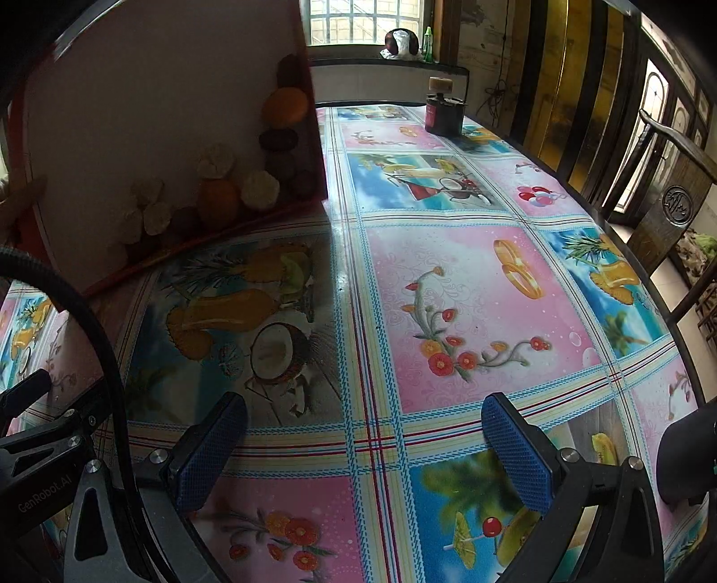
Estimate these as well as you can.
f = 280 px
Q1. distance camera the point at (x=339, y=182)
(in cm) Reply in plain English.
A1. The distance between the lens and the point at (x=339, y=182) is 22.5 cm.

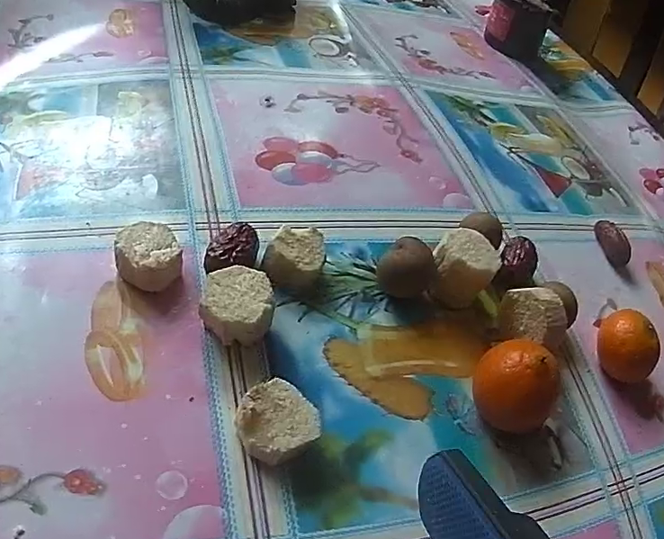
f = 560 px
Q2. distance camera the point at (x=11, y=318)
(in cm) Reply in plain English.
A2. The distance between the lens and the point at (x=11, y=318) is 18.6 cm.

